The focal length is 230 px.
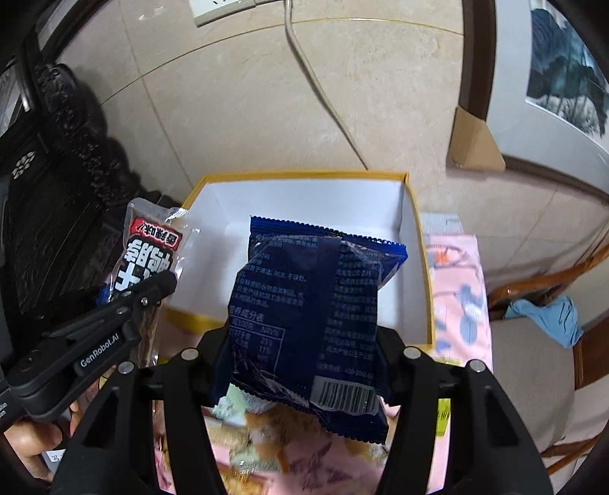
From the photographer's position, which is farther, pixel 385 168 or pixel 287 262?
pixel 385 168

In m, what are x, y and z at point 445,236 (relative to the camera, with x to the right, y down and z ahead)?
(0.244, -0.024, 0.344)

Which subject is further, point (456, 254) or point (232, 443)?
point (456, 254)

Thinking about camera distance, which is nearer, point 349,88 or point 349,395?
point 349,395

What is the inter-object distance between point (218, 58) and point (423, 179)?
35.3 centimetres

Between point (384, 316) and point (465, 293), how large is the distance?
0.137 meters

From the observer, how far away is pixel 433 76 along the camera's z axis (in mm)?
194

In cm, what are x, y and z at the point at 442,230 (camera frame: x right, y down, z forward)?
(24.3, -3.3, 35.3)

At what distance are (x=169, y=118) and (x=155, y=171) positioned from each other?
0.138 m

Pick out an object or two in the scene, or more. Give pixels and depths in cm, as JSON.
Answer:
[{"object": "box", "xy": [305, 175], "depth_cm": 30.9}, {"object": "blue packet", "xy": [305, 305], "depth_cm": 9.4}]

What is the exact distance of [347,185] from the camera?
308mm

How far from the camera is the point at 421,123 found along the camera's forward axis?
258mm

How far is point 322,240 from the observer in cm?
11.0

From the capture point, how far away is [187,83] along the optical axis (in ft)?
0.766

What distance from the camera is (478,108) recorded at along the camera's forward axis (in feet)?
0.594

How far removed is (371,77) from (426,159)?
0.156 m

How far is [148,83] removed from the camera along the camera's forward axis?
22.3cm

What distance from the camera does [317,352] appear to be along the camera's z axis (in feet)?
0.280
